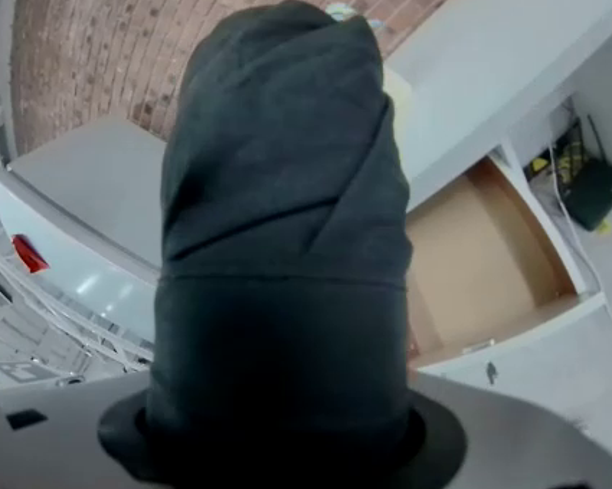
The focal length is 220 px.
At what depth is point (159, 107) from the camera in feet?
2.210

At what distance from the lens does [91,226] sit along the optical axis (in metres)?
0.381

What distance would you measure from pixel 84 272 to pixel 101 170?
0.312m

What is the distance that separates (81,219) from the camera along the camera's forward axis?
0.369 m

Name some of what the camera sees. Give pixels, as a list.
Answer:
- folded black umbrella (282, 207)

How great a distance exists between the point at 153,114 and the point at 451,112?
39.51 inches

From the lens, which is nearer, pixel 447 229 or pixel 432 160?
pixel 432 160

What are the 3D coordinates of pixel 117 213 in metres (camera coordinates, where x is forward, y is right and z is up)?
(0.449, -0.494, 0.085)

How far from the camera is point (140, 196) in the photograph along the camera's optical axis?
524 millimetres

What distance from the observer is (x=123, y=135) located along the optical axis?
1.961 ft

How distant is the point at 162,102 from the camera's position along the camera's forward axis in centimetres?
66.4

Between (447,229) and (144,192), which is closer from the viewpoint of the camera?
(447,229)

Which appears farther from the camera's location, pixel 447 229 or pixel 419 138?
pixel 447 229

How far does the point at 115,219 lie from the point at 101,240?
82 mm

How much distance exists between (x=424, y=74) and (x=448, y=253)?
0.323 metres

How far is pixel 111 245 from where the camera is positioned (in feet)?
1.304

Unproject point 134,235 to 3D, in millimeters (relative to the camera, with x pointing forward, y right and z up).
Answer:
(454, -433, 25)

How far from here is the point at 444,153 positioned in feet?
0.643
